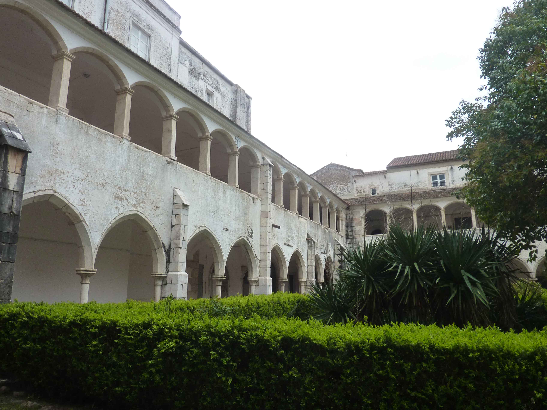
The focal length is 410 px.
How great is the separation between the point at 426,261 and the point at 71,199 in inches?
268

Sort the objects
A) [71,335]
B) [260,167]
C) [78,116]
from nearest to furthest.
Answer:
1. [71,335]
2. [78,116]
3. [260,167]

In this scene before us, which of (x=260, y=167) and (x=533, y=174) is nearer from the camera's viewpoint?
(x=533, y=174)

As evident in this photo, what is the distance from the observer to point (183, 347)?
435cm

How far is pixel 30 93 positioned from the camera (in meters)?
11.3

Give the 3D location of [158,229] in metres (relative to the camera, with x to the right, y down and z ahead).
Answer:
(-2.90, 0.61, 10.23)

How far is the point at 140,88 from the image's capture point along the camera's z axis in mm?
11883

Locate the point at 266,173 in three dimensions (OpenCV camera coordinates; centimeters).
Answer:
(-26, -120, 1546)

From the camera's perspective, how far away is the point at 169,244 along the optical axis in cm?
1057

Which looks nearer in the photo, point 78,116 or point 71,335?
point 71,335

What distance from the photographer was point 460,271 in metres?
5.93

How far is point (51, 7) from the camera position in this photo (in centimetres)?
809

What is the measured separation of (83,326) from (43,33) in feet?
23.9

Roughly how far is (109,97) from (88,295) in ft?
19.8

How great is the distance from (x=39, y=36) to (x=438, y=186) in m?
24.0

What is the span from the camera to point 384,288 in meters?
6.54

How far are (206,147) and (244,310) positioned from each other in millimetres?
6209

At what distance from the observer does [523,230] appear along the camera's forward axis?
9047 mm

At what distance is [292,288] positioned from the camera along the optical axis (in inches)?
921

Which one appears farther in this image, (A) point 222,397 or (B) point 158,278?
(B) point 158,278

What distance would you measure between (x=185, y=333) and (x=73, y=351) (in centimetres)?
168

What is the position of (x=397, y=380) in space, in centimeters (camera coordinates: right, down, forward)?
(108, 154, 357)

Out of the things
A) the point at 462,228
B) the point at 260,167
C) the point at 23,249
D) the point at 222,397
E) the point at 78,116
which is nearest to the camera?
the point at 222,397
